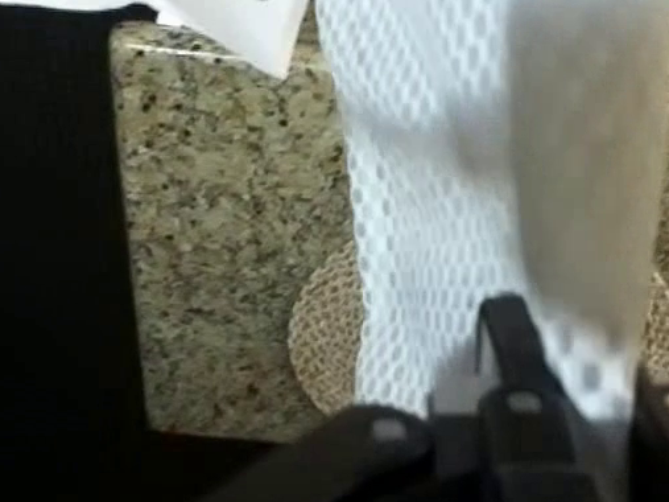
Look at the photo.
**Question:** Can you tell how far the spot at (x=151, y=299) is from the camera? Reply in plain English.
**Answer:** About 3.0 ft.

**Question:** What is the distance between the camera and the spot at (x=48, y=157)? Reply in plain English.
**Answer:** Close to 6.0 ft.

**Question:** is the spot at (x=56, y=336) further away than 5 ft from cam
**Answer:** yep

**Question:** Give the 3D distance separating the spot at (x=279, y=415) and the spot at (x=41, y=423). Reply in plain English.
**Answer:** Close to 5.1 ft.

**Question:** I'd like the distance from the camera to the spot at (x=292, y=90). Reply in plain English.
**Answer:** Looks like 2.4 ft.

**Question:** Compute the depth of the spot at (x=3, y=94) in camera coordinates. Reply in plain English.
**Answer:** The camera is 5.8 ft from the spot at (x=3, y=94).

